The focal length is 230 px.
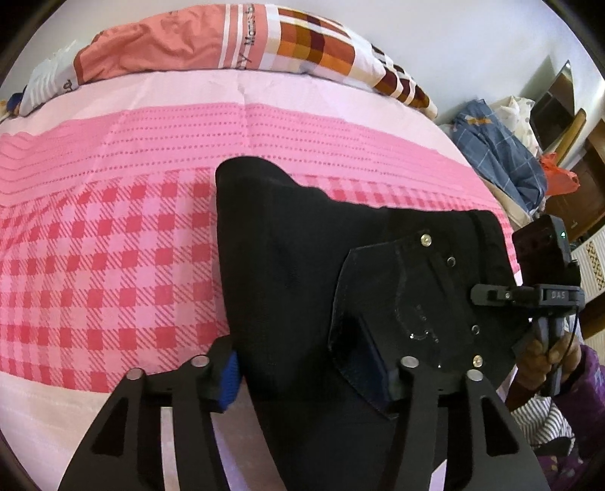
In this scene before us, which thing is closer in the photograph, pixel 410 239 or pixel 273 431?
pixel 273 431

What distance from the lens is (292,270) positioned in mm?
129

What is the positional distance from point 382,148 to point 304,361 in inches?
12.19

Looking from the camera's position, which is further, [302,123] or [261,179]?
[302,123]

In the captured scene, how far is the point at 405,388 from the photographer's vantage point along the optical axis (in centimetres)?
6.4

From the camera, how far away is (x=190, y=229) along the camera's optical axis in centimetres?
15.0

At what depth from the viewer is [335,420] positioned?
10.6 cm

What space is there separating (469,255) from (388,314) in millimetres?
115

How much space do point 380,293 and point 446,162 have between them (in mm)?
427

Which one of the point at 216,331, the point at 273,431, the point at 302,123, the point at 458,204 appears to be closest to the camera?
the point at 273,431

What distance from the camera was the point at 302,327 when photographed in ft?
0.395

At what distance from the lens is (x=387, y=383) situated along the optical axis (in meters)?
0.067

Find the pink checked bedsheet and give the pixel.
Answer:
(94, 246)

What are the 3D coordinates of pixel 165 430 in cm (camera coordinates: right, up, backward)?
(-7.5, -9.6, -8.4)

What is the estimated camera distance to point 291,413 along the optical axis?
97mm

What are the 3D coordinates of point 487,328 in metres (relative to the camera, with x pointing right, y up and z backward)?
(0.160, -0.064, -0.148)

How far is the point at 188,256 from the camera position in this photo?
0.462 feet

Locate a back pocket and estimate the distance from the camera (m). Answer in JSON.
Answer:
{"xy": [411, 302], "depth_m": 0.150}

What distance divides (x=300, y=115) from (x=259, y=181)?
0.199 metres
